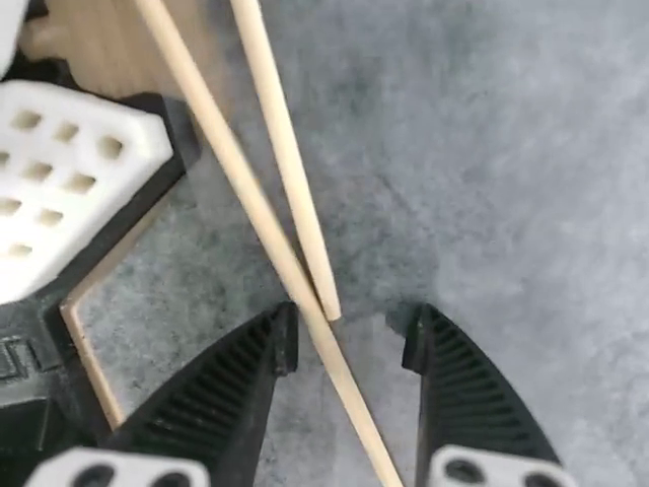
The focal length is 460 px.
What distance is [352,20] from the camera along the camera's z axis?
0.333 feet

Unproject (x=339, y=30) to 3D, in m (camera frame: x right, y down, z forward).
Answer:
(0.001, -0.047, 0.102)

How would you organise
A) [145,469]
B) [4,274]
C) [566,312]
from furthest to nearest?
1. [566,312]
2. [4,274]
3. [145,469]

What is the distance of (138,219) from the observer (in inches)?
4.48

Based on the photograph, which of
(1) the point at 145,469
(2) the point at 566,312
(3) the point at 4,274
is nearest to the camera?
(1) the point at 145,469

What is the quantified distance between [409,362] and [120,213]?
0.079 meters

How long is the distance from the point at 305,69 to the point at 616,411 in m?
0.128

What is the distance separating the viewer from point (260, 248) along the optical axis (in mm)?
115

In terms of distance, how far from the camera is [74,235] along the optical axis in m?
0.098

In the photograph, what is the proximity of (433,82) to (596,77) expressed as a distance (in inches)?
1.49

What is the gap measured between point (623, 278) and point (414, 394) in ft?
0.208

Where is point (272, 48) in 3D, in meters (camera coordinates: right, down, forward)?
(-0.014, -0.044, 0.102)

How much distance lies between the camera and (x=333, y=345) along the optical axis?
123 millimetres

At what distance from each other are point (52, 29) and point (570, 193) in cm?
12.7

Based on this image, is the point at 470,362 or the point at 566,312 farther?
the point at 566,312

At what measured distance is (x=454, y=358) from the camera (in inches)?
4.02

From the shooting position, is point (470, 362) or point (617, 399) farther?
point (617, 399)

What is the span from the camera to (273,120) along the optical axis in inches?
4.16

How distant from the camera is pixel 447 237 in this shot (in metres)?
0.116

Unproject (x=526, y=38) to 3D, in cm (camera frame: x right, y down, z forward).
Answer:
(4.3, -4.6, 10.3)

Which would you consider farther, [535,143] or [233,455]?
[535,143]

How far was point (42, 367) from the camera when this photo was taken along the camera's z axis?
123 mm
